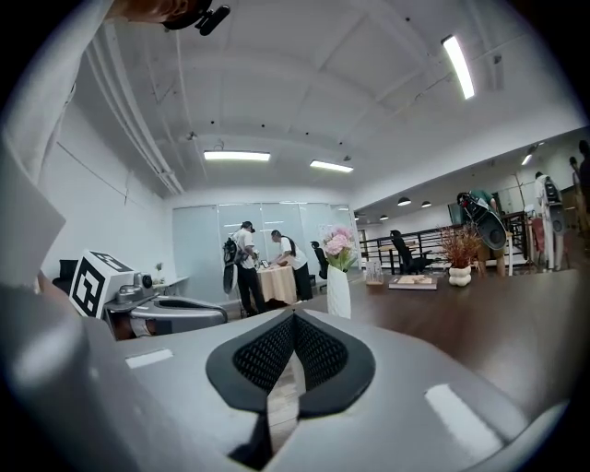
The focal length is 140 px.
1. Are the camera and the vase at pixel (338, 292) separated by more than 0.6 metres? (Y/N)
N
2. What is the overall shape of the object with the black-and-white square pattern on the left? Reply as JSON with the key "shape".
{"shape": "cube"}
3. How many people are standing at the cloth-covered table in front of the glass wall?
Two people are standing at that table.
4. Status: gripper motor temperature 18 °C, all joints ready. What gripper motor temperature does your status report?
18 °C
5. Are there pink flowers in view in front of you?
Yes, there are.
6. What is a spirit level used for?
A spirit level is used to check whether a surface is perfectly horizontal or vertical.
